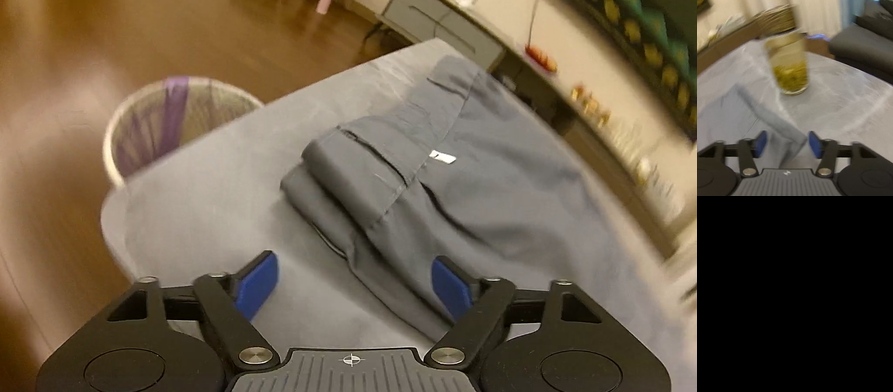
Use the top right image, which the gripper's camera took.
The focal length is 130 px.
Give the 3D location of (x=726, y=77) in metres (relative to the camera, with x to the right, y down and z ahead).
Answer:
(-0.193, -0.061, 0.324)

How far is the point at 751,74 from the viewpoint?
302 millimetres

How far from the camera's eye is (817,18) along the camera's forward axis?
1385 mm

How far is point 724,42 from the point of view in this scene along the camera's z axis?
122.8cm

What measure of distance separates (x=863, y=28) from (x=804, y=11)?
1.084m

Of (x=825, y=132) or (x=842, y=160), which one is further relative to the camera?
(x=825, y=132)

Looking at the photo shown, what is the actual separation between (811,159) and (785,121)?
0.073m

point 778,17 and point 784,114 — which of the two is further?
point 784,114

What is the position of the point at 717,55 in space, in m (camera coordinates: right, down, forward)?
(-0.892, -0.516, 1.231)

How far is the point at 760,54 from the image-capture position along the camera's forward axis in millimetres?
375

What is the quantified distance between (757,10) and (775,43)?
165.3 cm

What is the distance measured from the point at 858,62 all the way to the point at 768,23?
54.4cm

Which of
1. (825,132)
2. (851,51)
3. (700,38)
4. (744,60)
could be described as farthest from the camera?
(700,38)

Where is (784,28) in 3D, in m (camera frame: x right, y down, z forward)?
(-0.012, -0.093, 0.155)

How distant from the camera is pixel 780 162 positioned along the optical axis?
14.2 cm

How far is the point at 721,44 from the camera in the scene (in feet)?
3.997

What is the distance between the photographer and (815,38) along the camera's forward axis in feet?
5.226

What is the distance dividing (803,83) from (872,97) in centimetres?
12.3

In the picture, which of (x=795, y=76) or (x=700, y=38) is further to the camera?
(x=700, y=38)

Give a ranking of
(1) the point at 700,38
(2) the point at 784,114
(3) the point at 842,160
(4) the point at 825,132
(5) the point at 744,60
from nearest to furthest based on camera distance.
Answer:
1. (3) the point at 842,160
2. (4) the point at 825,132
3. (2) the point at 784,114
4. (5) the point at 744,60
5. (1) the point at 700,38

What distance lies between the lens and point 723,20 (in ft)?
4.454

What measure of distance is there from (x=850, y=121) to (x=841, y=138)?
0.030 meters

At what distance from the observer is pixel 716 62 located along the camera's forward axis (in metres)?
1.251
